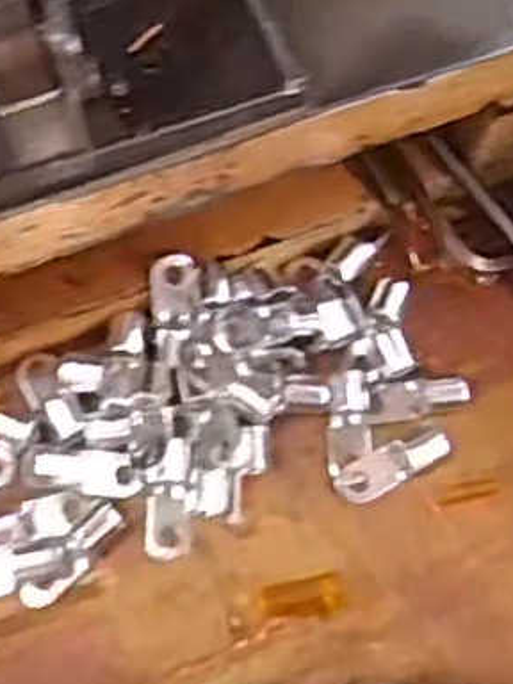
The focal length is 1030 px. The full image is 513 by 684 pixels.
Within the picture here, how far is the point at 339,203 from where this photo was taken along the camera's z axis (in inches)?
12.24

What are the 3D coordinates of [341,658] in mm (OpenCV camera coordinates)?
(23, 86, 282)

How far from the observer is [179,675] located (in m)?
0.278

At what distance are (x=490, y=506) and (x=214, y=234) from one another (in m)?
0.114

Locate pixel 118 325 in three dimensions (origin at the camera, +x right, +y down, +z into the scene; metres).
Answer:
(-0.040, -0.005, 0.303)

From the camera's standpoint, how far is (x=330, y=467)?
0.298 meters

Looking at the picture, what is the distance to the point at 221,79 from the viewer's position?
234mm

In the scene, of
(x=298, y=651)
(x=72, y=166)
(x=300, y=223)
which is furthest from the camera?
(x=300, y=223)

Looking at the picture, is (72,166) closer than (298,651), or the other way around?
(72,166)

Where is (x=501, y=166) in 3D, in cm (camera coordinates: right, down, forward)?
(7.5, -5.4, 31.3)

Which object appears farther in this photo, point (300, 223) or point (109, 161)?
point (300, 223)

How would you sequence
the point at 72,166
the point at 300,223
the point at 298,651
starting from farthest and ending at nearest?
the point at 300,223
the point at 298,651
the point at 72,166

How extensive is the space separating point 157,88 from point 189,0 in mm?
25

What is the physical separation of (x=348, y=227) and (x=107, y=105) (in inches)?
4.13

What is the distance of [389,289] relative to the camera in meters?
0.308

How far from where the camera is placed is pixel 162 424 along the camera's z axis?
0.294 meters

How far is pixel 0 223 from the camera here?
0.773 feet

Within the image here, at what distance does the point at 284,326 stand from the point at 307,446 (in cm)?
3.6

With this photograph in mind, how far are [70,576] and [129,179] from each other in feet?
0.375

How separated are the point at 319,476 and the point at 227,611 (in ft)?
0.150

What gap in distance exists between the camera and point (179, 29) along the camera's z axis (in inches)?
9.31

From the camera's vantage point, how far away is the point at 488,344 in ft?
1.023

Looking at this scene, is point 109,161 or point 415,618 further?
point 415,618
